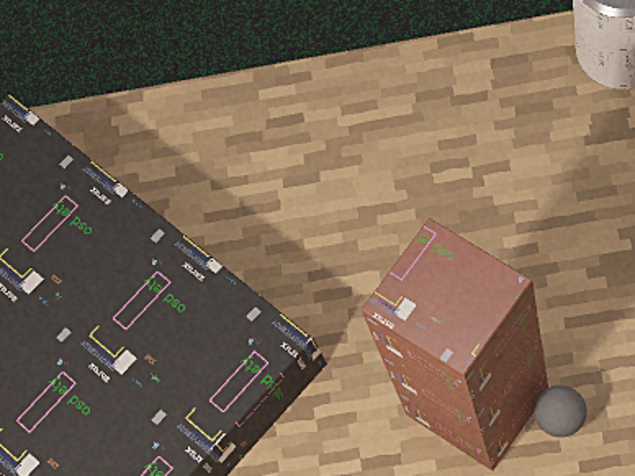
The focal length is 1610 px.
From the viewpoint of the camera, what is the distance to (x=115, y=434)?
3.541 ft

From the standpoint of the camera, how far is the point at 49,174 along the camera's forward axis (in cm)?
116.7

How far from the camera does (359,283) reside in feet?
3.775

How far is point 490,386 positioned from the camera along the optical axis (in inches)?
37.57

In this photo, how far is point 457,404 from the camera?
970mm

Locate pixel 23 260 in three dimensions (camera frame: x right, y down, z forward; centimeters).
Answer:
(-20.5, 1.6, 114.3)

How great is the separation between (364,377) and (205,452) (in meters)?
0.129

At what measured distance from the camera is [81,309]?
1.120m

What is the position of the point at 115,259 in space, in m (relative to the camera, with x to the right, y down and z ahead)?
(-0.140, 0.015, 1.131)

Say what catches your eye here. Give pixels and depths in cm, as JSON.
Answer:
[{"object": "ball", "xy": [560, 411], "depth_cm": 105.2}, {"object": "box", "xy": [67, 339], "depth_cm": 111.3}]

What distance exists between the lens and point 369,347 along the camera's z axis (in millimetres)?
1130

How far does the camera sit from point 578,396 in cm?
106.0
